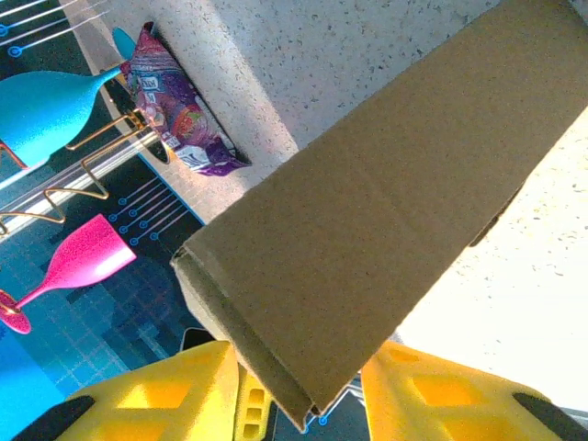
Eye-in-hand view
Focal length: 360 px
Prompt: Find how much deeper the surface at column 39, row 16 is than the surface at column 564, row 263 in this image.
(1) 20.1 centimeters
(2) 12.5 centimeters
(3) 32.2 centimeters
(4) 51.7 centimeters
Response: (3)

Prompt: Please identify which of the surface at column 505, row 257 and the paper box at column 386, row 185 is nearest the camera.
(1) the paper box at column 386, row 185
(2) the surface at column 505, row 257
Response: (1)

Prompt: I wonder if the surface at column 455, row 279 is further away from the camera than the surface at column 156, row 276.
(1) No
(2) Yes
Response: (1)

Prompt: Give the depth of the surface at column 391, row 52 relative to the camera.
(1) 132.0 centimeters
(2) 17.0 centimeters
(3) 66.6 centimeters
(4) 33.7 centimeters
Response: (2)

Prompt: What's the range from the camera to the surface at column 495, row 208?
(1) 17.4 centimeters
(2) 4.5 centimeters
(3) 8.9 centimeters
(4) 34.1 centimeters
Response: (3)

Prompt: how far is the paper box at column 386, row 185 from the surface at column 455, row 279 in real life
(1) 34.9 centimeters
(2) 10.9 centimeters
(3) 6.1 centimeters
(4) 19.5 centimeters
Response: (4)

